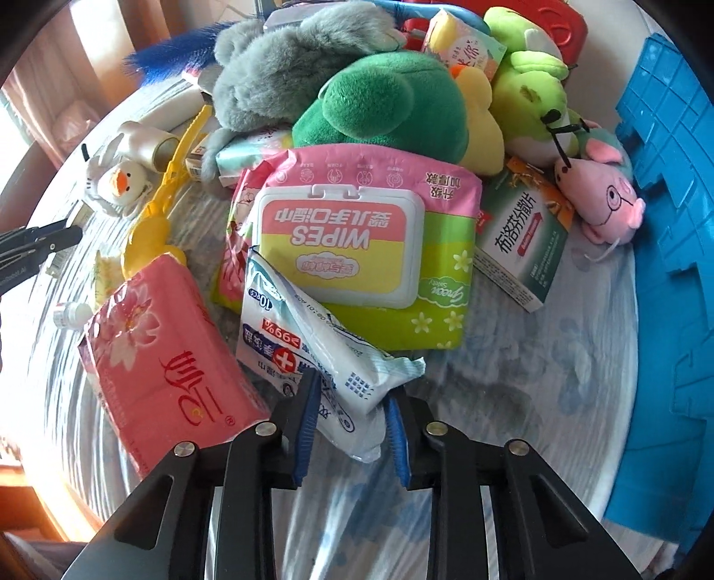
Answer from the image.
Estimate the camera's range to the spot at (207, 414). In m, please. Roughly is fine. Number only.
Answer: 0.11
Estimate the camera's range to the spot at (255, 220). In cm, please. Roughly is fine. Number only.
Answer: 14
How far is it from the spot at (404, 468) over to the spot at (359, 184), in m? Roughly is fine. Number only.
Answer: 0.12
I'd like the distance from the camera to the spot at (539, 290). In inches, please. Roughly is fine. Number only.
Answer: 6
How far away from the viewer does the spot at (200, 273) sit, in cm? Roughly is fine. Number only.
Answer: 18
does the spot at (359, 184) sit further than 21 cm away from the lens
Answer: No.
